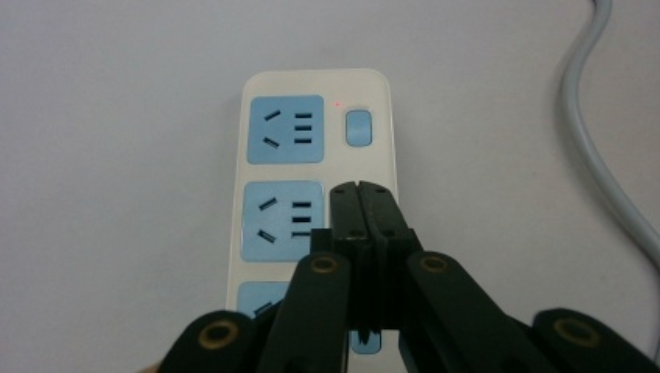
The distance from the strip at (312, 86) to the red light at (337, 103) is 15 mm.
The red light at (337, 103) is at a depth of 157 mm.
From the look of it, the top switch at (358, 129) is 152 mm from the camera.
